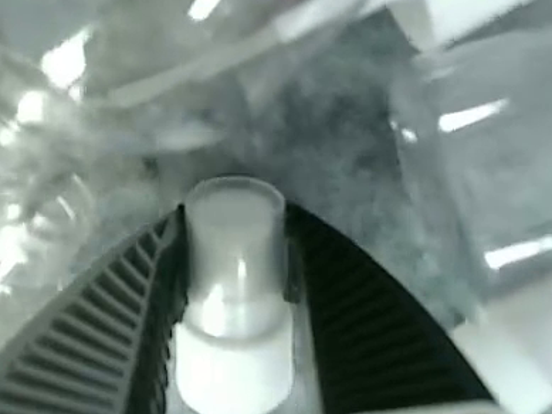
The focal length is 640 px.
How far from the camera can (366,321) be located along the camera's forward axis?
10.0 cm

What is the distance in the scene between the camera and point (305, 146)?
11.8 centimetres

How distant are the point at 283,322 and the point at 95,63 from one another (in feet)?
0.21

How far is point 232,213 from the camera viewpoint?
0.12m

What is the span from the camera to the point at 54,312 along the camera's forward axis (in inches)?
3.98

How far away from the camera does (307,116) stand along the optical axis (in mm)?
114

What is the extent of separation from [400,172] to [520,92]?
25 mm

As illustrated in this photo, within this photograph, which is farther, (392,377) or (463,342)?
(463,342)

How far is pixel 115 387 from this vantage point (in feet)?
0.29

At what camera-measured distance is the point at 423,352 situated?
9.4cm

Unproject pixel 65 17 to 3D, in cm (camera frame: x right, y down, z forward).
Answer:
(-3.4, -3.1, 10.2)

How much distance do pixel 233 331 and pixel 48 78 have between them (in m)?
0.06

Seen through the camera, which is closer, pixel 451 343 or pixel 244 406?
pixel 451 343

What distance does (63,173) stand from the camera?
0.12 metres

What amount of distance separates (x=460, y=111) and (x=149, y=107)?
5.5 cm

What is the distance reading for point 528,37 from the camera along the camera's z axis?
106 millimetres

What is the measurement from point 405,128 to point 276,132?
24 millimetres

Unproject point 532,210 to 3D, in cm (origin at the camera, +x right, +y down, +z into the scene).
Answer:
(5.0, 0.1, 12.6)

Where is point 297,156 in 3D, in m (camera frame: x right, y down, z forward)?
(0.004, -0.009, 0.119)

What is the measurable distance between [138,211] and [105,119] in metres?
0.02
